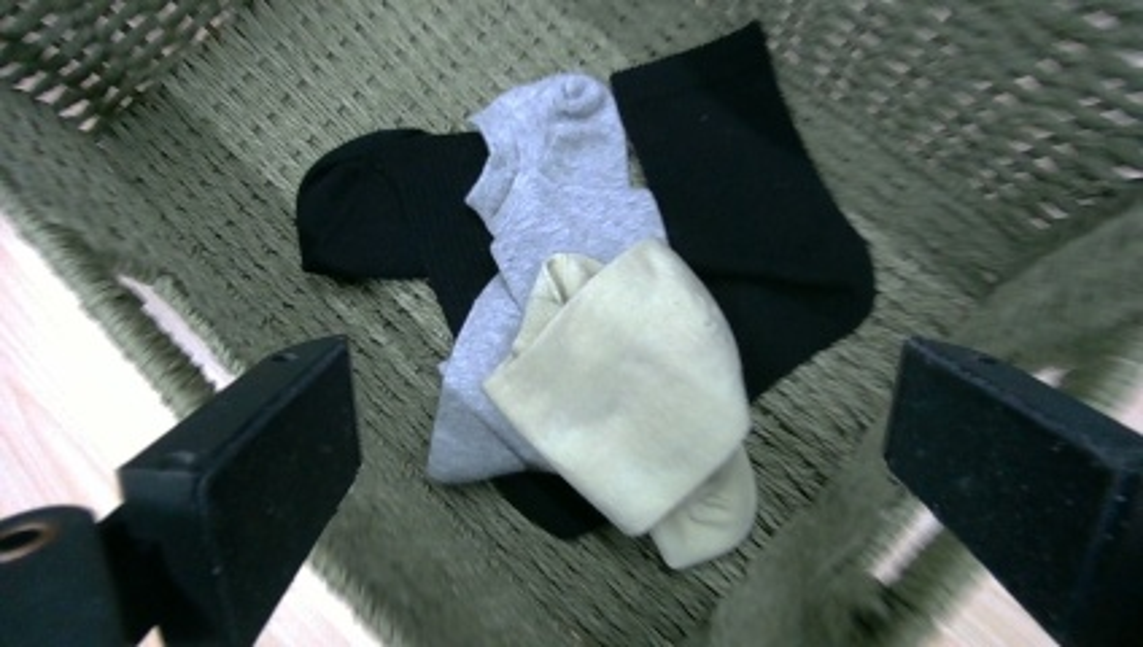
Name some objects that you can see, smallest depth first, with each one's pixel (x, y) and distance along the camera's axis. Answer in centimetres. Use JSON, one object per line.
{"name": "cream sock", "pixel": [624, 376], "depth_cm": 21.8}
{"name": "gray sock", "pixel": [553, 179], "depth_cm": 25.5}
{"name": "black sock", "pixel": [739, 195], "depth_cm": 25.6}
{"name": "black sock", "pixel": [378, 203], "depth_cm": 26.9}

